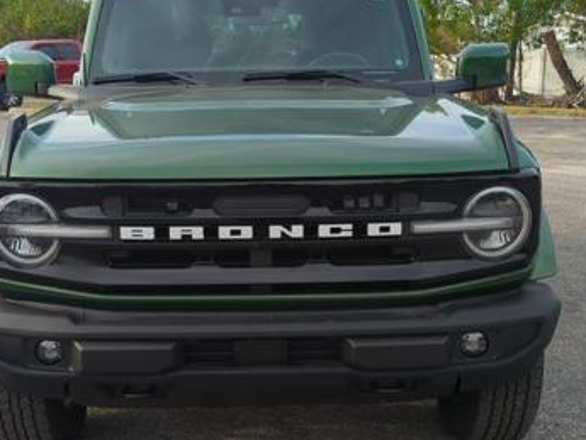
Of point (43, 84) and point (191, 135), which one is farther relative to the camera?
point (43, 84)

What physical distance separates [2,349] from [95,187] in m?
0.58

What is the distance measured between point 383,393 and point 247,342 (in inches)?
18.5

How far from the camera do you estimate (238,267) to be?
2824mm

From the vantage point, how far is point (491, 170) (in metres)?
2.91

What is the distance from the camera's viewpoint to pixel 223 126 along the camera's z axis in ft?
10.1

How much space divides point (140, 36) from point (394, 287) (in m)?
2.12

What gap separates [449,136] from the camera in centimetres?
304

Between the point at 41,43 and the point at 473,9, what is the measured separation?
438 inches

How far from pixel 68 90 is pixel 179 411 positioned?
1.53 meters

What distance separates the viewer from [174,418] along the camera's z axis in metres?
3.86

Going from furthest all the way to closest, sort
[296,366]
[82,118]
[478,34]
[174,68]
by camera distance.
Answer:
[478,34], [174,68], [82,118], [296,366]

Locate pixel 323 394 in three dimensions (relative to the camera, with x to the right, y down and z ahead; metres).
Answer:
(0.09, 0.53, 2.84)

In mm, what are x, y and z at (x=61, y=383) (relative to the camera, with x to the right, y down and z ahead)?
(-703, 495, 2810)

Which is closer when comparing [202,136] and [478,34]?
[202,136]

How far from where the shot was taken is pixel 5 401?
3.20 m

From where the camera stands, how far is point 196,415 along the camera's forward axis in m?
3.88

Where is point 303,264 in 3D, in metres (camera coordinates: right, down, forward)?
(0.03, 0.13, 2.84)

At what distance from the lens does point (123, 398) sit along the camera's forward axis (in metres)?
2.87

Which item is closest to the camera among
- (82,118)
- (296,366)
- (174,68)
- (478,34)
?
(296,366)

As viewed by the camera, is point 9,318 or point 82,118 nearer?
point 9,318

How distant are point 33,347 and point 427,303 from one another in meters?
1.21

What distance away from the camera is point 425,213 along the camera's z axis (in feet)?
9.35
